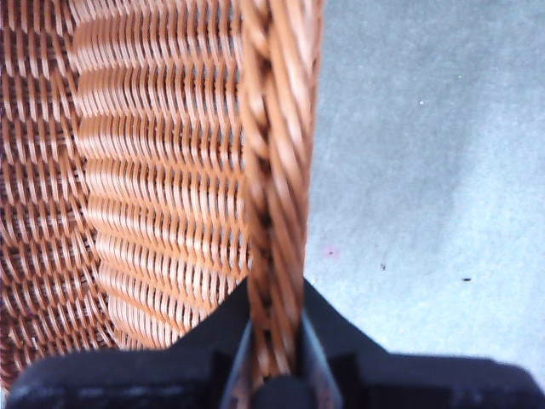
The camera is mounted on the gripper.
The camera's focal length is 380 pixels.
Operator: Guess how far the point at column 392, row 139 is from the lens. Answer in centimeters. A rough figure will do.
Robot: 26 cm
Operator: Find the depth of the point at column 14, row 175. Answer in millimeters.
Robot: 222 mm
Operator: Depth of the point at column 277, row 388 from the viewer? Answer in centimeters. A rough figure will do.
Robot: 7 cm
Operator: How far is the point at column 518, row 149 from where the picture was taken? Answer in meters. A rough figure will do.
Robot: 0.25 m
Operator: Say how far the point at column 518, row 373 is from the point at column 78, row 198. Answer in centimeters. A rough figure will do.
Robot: 24 cm
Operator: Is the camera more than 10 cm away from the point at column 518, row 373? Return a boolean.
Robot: false
